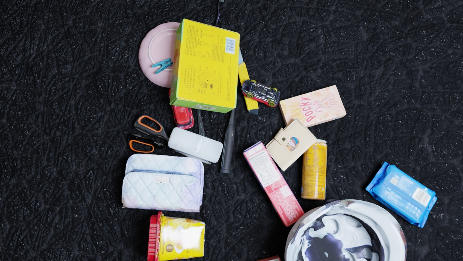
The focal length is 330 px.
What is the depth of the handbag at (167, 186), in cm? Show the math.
Edge pixels: (122, 182), (203, 182)
Physical span ≈ 19.8 cm
Apparent span = 203 - 122 = 81 px
Distance from the camera = focal length * physical span / apparent span = 330 * 19.8 / 81 = 80.7 cm
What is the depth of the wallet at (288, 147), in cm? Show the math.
Edge pixels: (273, 159), (307, 127)
Physical span ≈ 11.6 cm
Apparent span = sqrt((307 - 273)^2 + (159 - 127)^2) = 47 px
Distance from the camera = focal length * physical span / apparent span = 330 * 11.6 / 47 = 81.4 cm
